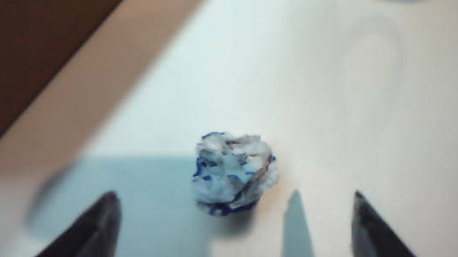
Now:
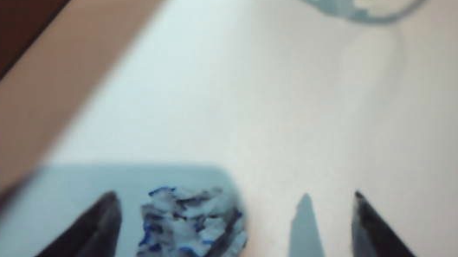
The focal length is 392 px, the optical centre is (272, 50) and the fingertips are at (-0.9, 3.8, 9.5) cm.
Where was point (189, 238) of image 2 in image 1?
[236, 168]
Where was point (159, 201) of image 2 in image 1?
[210, 142]
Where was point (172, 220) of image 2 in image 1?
[222, 155]
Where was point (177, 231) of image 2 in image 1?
[227, 162]
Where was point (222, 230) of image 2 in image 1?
[261, 165]
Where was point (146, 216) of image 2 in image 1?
[201, 152]
